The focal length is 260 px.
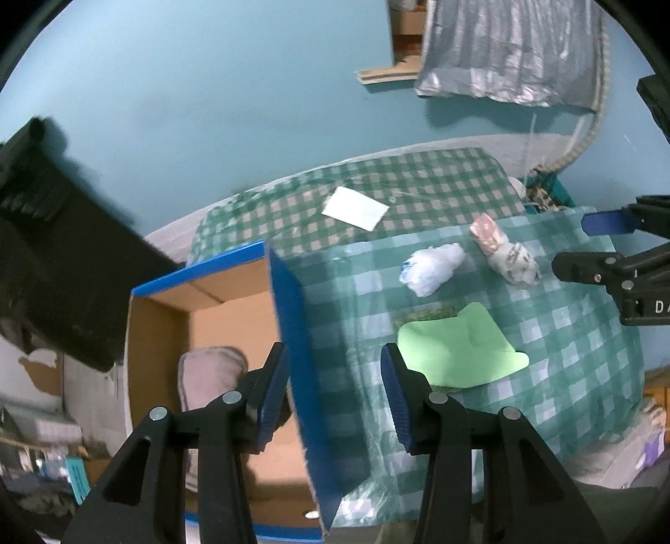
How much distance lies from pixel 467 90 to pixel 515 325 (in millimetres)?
667

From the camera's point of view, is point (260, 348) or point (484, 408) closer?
point (484, 408)

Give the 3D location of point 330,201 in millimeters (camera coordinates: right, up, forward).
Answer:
(-11, 260, 808)

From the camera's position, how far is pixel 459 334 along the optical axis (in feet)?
0.897

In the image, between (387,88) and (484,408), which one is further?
(387,88)

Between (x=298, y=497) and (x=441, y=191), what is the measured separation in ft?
2.871

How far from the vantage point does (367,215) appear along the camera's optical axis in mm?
754

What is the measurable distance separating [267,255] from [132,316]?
8.63 inches

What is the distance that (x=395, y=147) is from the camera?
2.586 feet

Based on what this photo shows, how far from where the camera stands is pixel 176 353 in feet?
1.087

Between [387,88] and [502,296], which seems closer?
[502,296]

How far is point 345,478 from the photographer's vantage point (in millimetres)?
242

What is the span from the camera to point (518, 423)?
0.185 feet

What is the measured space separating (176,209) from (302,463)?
37.20 inches

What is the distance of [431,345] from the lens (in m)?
0.274

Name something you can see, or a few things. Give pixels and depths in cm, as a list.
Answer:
- open cardboard box (289, 334): 23.9 cm
- grey rolled towel (206, 373): 29.7 cm

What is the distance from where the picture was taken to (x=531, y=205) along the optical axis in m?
0.924

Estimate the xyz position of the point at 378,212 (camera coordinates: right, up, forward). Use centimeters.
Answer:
(13.7, 21.0, 75.2)
